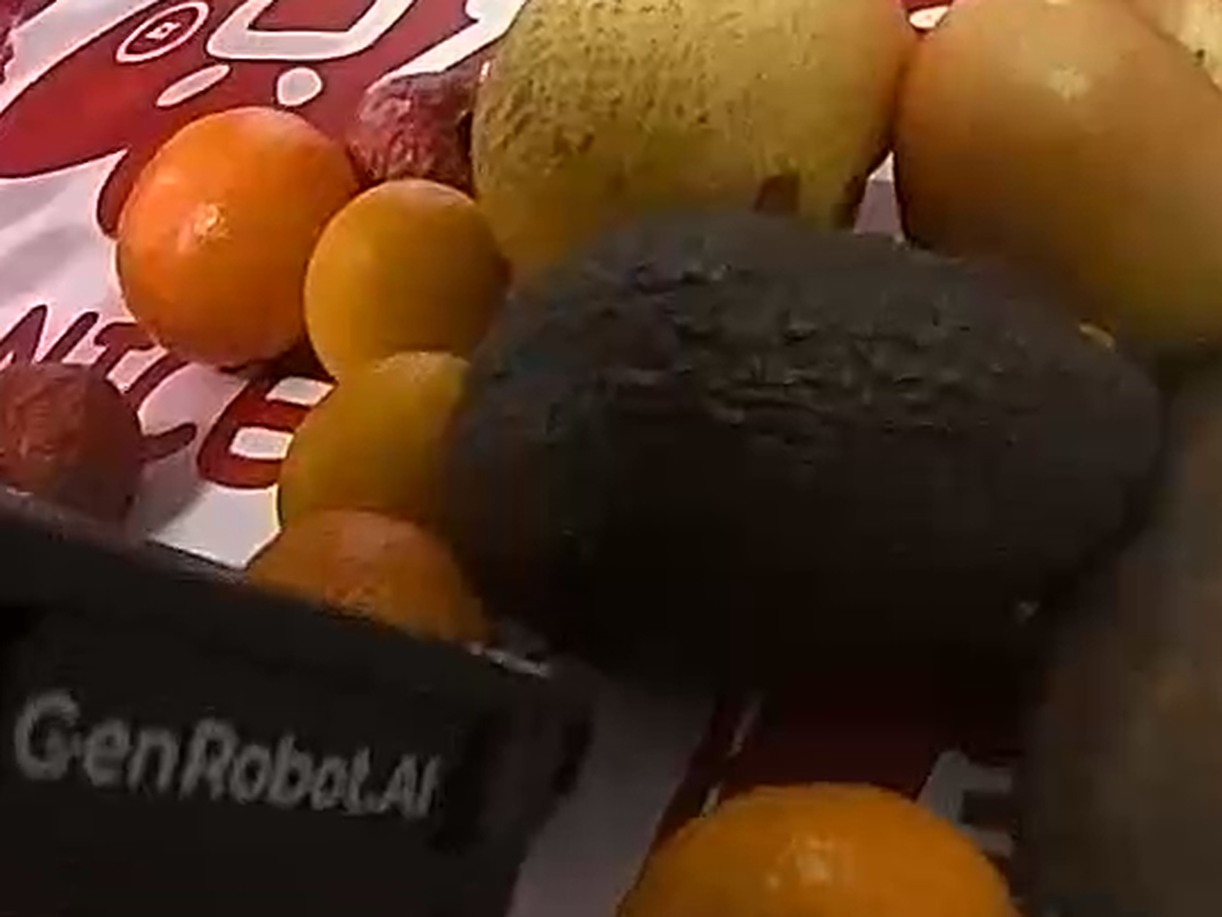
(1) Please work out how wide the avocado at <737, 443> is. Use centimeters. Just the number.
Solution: 5.1
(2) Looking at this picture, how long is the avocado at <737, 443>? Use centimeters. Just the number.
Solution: 7.7
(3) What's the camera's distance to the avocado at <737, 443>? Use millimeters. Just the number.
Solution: 143
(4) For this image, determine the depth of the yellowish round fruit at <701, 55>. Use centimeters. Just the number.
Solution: 17.2
